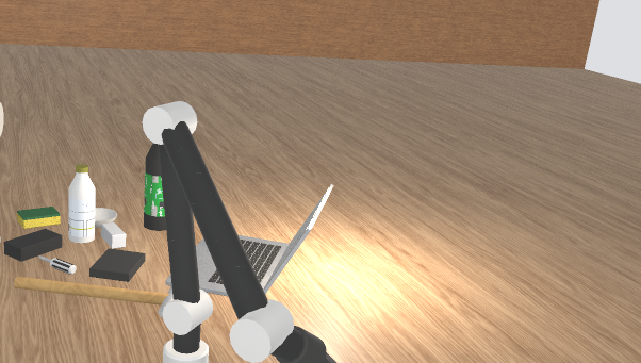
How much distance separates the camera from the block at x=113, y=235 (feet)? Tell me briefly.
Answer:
Looks like 5.7 feet.
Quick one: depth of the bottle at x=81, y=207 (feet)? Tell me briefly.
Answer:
Depth: 5.7 feet.
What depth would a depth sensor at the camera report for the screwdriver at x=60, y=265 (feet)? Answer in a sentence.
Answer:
Its depth is about 5.2 feet.
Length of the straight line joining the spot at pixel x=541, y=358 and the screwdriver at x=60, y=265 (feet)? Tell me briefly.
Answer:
About 3.4 feet, straight-line.
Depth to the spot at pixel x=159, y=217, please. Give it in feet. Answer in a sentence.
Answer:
It's 6.1 feet away.
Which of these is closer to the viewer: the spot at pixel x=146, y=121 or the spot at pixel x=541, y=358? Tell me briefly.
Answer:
The spot at pixel x=146, y=121, I think.
